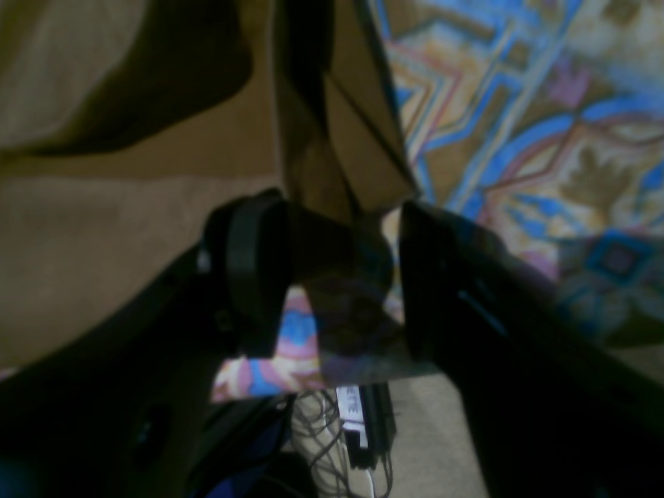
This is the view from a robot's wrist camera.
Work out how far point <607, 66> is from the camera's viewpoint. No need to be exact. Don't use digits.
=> one hundred four millimetres
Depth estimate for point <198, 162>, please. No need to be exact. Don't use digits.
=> one hundred thirty-one millimetres
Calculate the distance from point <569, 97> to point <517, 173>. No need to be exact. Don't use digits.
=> twenty-five millimetres
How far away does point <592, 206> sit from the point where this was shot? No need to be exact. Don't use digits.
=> one hundred eight millimetres
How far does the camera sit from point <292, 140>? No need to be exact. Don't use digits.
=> one hundred twelve millimetres
